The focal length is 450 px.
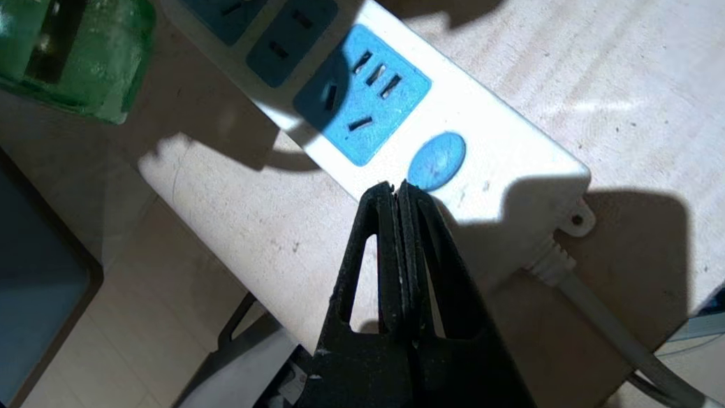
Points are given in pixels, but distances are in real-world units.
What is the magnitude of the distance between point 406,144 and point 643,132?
67 millimetres

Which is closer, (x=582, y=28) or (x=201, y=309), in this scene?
(x=582, y=28)

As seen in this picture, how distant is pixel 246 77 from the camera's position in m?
0.160

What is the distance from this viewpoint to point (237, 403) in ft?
2.061

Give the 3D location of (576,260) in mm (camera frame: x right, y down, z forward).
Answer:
(62, 17, 130)

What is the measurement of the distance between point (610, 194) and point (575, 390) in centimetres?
5.7

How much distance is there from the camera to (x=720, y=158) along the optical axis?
4.72 inches

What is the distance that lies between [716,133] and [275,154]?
0.141 meters

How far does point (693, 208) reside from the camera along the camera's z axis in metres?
0.121

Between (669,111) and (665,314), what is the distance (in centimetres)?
5.6

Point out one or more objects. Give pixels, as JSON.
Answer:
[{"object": "cord", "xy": [633, 351]}]

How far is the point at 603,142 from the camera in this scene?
0.131 metres

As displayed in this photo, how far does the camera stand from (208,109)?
19.2cm

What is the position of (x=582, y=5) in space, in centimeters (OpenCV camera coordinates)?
(6.7, -6.0, 13.7)

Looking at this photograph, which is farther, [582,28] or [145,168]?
[145,168]

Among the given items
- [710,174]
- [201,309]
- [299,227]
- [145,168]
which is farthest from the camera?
[201,309]

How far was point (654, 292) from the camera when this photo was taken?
12.2cm

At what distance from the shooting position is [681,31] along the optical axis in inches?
5.00
